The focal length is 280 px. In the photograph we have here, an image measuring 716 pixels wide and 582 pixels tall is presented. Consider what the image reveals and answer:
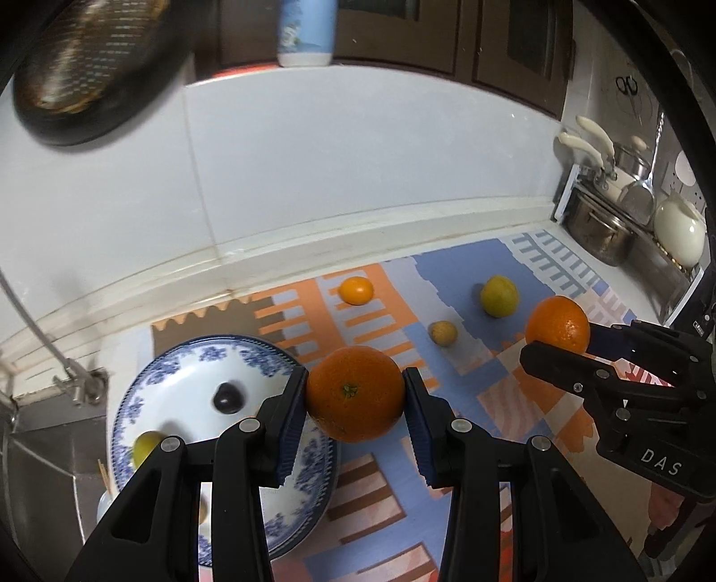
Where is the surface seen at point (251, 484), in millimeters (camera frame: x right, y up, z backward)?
(-25, -45, -54)

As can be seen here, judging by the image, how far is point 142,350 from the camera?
246mm

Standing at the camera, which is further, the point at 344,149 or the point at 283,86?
the point at 344,149

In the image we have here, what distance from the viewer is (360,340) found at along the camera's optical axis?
0.904ft

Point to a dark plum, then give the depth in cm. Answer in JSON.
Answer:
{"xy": [227, 397], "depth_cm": 20.0}

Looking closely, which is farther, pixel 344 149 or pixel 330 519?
pixel 344 149

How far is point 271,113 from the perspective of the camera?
20.9cm

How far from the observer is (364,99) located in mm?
234

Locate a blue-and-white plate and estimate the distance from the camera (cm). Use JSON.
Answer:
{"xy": [179, 372], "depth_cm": 22.7}

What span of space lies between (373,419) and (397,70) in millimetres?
333

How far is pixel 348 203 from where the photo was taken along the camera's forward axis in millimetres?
325

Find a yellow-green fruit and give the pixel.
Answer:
(146, 448)

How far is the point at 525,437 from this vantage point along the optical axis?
0.198 meters

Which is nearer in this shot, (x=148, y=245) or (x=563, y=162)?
(x=148, y=245)

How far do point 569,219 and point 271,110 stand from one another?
658 mm

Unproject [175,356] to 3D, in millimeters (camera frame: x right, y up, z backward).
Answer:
(-182, -53, -234)

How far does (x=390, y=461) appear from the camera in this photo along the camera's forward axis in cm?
19.2

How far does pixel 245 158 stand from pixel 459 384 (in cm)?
30.6

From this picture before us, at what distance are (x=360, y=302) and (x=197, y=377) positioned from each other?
189 millimetres

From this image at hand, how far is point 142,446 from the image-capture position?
0.140 meters
